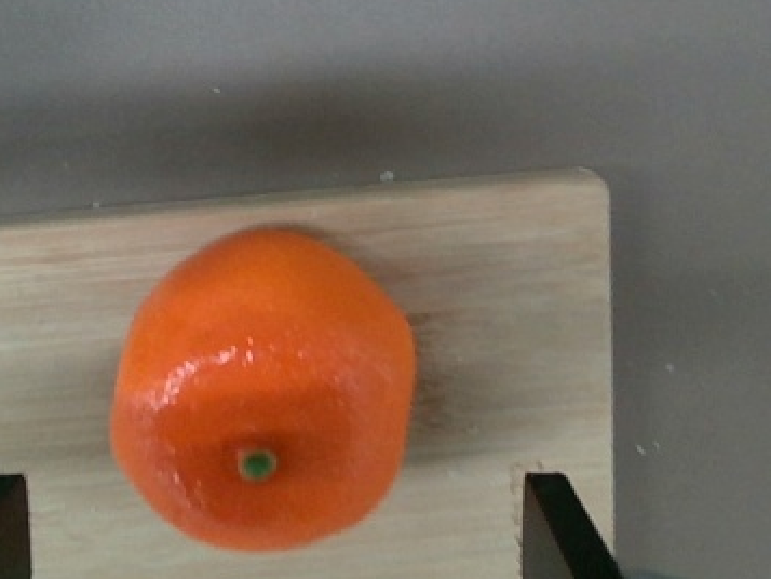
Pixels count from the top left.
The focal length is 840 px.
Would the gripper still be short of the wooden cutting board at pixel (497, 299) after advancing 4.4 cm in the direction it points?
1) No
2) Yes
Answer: 2)
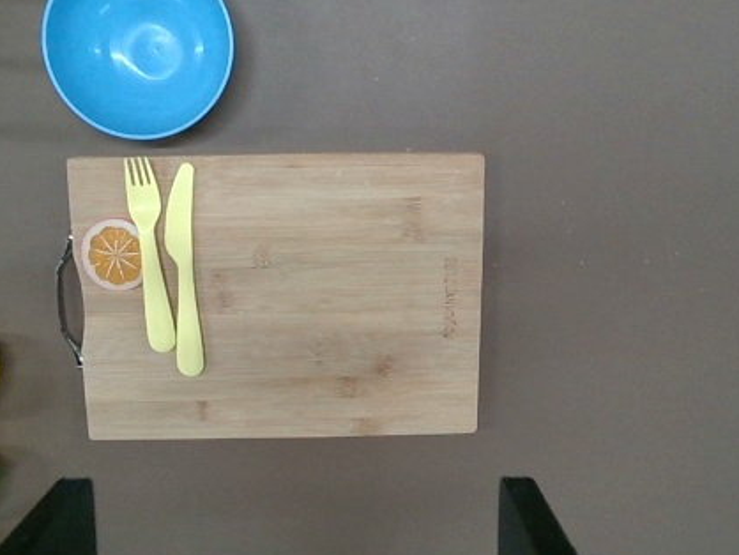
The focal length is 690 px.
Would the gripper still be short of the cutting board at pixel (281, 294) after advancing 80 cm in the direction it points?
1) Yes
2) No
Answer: 2)
